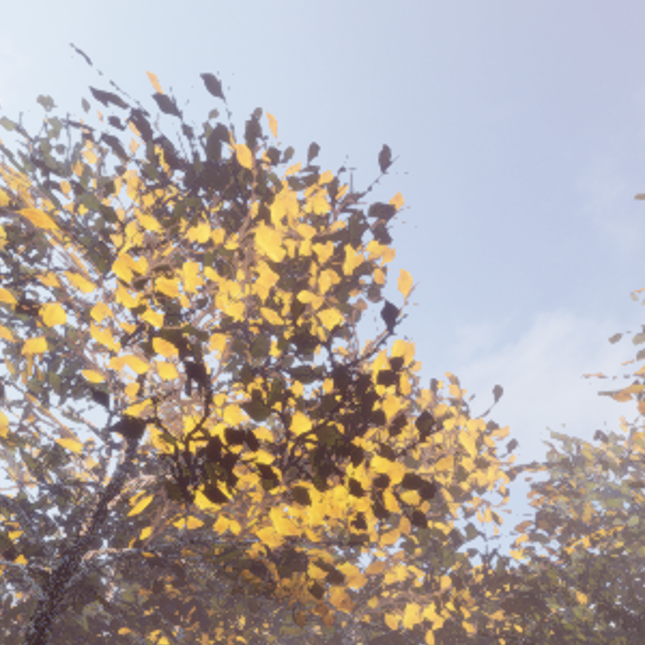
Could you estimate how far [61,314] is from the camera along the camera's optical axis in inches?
798

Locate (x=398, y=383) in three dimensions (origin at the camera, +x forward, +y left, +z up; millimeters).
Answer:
(21558, -2448, -2048)

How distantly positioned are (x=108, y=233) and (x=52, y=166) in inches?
110

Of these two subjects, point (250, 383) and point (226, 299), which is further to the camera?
point (226, 299)

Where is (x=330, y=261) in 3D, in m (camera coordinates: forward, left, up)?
(32.54, -0.45, 2.51)

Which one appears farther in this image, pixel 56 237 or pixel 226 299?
pixel 226 299

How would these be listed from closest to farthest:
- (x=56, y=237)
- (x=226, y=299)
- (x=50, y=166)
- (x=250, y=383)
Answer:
(x=56, y=237), (x=250, y=383), (x=50, y=166), (x=226, y=299)

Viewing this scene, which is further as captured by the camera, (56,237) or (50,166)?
(50,166)

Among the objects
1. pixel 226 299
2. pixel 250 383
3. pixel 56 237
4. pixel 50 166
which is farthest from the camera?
pixel 226 299

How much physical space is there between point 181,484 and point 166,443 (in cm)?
158

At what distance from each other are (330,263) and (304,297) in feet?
7.08

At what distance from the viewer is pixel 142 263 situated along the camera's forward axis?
19.8m

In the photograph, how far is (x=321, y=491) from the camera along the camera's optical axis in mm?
21208

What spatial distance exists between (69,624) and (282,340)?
98.8 feet

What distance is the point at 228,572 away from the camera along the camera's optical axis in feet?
92.1

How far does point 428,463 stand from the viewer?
1873 inches

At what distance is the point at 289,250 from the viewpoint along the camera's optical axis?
29.7 metres

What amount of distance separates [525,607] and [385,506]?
2031 cm

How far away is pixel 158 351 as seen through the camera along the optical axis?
67.7 feet

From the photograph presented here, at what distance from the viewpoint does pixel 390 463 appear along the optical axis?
2124cm

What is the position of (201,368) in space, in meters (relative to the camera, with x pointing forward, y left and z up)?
(18.22, 3.10, -1.34)

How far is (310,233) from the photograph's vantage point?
2758cm

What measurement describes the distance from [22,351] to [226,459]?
646cm
